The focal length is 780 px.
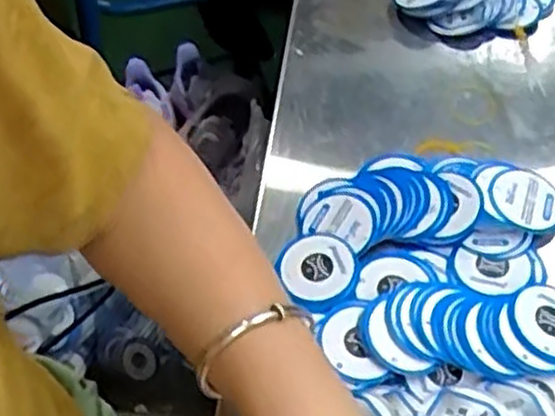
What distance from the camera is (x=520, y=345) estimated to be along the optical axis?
1.437ft

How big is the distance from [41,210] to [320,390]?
0.488 ft

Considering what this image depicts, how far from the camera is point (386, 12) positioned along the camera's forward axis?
24.17 inches

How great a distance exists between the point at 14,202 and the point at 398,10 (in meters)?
0.373

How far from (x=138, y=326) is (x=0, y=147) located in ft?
2.004

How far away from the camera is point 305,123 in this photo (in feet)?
1.853

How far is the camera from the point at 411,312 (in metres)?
0.452

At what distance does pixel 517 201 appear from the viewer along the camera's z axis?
492mm

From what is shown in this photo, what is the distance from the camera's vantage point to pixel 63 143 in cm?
32.9

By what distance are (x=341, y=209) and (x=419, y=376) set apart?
0.382ft

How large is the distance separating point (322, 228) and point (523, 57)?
220 millimetres

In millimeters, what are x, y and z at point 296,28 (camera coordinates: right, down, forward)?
(15, -141, 614)

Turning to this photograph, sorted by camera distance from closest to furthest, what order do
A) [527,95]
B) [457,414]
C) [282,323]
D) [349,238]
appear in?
[282,323] → [457,414] → [349,238] → [527,95]

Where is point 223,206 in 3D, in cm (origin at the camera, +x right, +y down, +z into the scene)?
(-2.8, -0.1, 40.1)

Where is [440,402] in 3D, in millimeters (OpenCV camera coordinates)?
(88, 105, 425)

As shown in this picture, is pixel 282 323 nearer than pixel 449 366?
Yes

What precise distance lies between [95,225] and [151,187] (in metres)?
0.033

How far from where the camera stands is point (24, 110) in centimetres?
31.0

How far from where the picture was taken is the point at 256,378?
13.44 inches

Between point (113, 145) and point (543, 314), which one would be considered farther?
point (543, 314)

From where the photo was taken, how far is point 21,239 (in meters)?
0.367

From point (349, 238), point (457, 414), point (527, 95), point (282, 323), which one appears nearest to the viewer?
point (282, 323)

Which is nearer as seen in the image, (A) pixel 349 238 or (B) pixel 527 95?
(A) pixel 349 238
